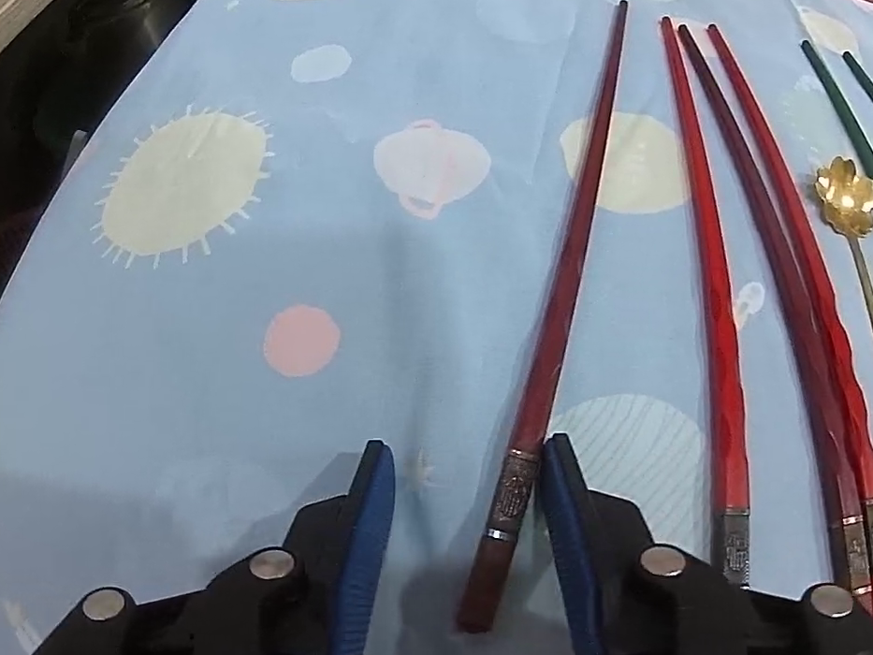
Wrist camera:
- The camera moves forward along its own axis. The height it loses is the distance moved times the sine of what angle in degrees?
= 62
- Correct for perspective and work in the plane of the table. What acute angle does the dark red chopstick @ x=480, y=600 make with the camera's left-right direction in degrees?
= 72
